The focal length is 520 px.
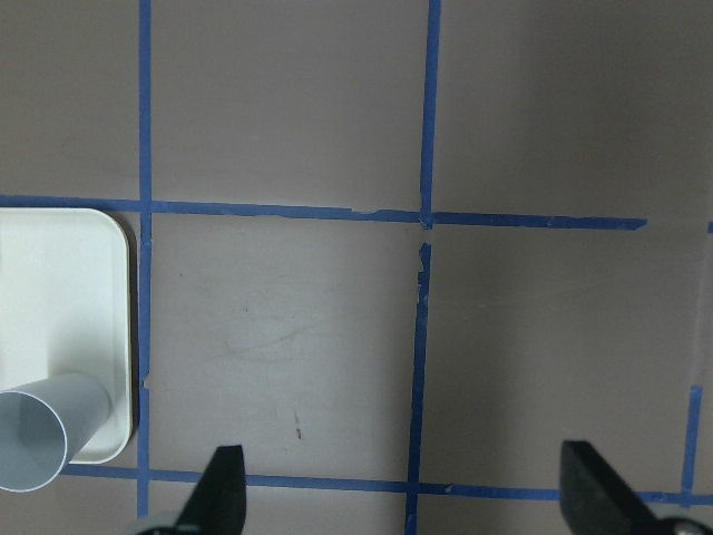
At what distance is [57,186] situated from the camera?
442 mm

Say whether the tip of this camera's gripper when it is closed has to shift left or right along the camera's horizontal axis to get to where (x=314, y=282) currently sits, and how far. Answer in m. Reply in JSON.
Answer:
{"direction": "left", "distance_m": 0.051}

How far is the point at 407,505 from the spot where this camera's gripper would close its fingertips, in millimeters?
338

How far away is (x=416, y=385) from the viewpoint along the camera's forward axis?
1.480ft

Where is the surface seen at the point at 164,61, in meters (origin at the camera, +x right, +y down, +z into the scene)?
(-0.163, -0.173, 0.431)

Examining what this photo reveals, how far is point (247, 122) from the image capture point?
434 millimetres

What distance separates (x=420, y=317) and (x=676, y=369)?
0.741 feet

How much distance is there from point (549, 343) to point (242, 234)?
281 millimetres

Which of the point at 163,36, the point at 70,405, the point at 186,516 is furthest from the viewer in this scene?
the point at 163,36

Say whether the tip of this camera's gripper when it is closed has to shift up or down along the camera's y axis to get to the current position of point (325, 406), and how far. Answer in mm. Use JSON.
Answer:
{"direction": "down", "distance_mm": 63}

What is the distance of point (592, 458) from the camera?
13.2 centimetres

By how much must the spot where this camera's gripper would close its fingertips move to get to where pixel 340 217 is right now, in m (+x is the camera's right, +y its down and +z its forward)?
(-0.029, -0.101, 0.279)

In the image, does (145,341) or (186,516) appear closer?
(186,516)

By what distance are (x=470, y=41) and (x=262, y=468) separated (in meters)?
0.407

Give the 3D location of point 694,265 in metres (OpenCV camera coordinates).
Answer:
(0.284, -0.003, 0.437)

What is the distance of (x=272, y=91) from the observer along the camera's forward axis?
0.431 metres

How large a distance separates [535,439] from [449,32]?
35.4 cm

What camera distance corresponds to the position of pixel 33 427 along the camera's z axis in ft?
1.405

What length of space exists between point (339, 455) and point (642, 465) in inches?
10.50

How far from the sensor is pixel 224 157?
1.434 ft

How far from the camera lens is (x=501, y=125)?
0.430 m

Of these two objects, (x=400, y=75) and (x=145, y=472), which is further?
(x=145, y=472)

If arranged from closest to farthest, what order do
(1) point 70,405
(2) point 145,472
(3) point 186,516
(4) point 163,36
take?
(3) point 186,516 < (1) point 70,405 < (4) point 163,36 < (2) point 145,472

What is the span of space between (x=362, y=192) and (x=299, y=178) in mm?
55

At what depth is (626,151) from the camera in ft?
1.410

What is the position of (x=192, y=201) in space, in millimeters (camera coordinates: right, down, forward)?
(-143, -58, 441)
